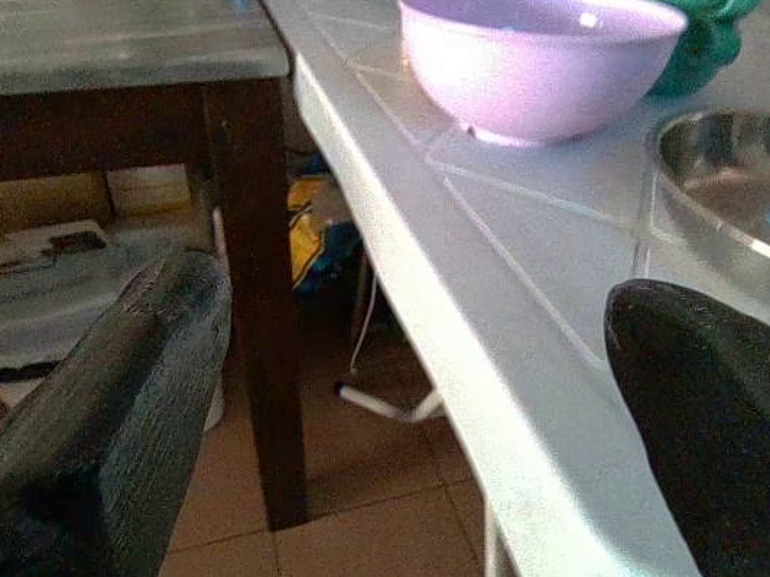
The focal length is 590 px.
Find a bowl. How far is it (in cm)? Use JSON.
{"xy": [533, 54], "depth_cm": 24.5}
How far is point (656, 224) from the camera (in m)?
0.241
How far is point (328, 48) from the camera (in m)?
0.433
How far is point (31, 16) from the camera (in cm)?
47.4
